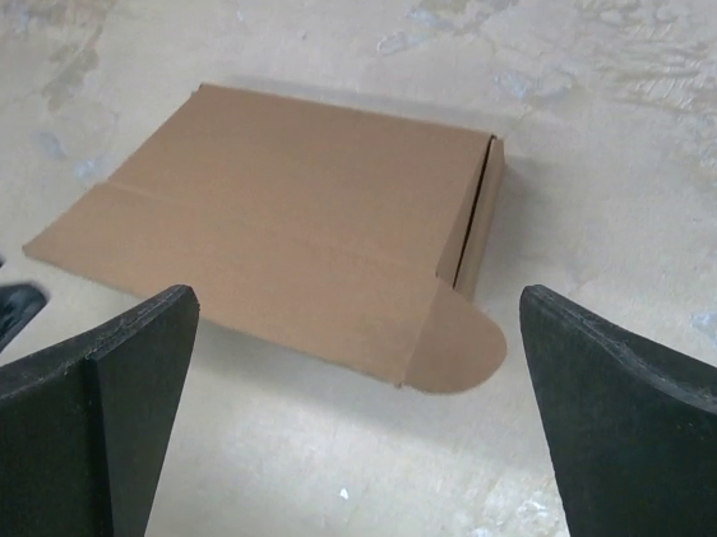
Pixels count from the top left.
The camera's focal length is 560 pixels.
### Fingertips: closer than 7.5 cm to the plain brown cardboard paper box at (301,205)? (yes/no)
No.

